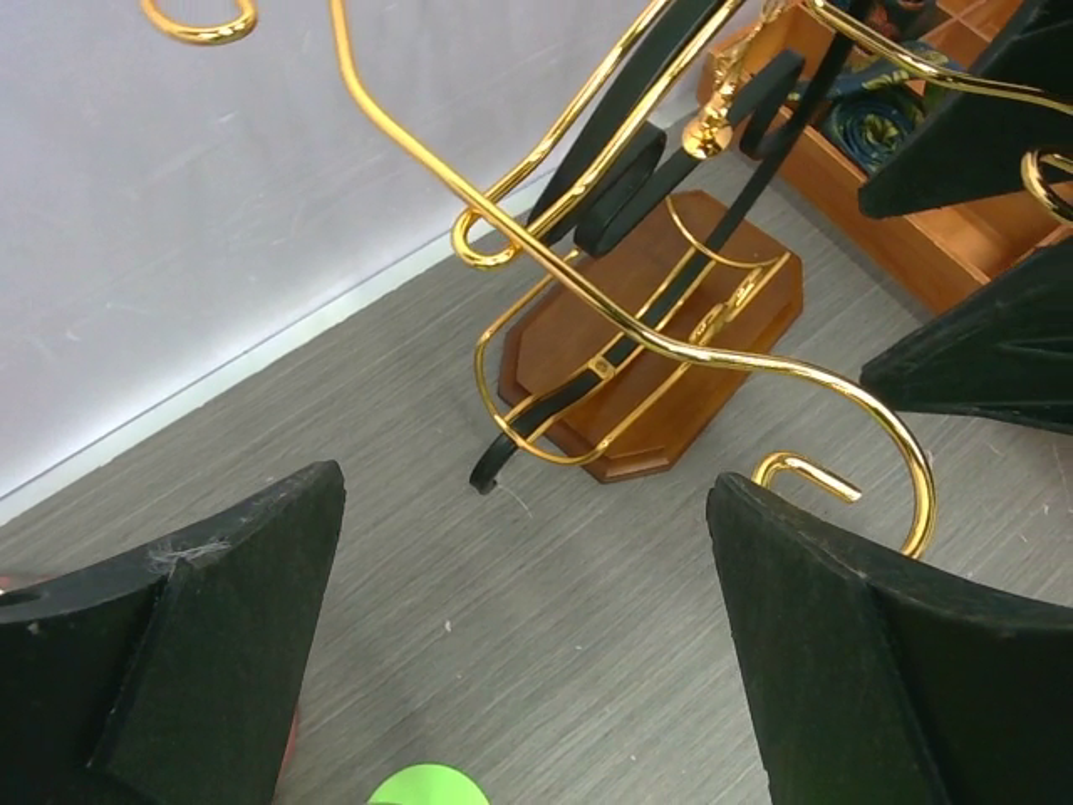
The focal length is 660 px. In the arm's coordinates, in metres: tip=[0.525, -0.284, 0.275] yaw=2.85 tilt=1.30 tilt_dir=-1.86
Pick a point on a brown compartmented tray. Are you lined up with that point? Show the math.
Brown compartmented tray: at (944, 252)
Going straight down, the gripper lands at: (536, 612)
Error right in the picture ≈ 0.260 m
Error up in the picture ≈ 0.214 m
Picture right, in the arm's axes = (cos(yaw), sin(yaw)) = (cos(2.85), sin(2.85)) = (-0.958, 0.287)
Picture up, in the arm's axes = (-sin(yaw), cos(yaw)) = (-0.287, -0.958)
Move = error right × picture right + error up × picture up = 0.260 × (-0.958, 0.287) + 0.214 × (-0.287, -0.958) = (-0.310, -0.130) m
Goal = tip + move = (0.525, -0.284) + (-0.310, -0.130) = (0.215, -0.414) m
Distance to move = √((-0.310)² + (-0.130)²) = 0.336 m
Lined up (within 0.02 m)? 0.336 ≥ 0.02, so no
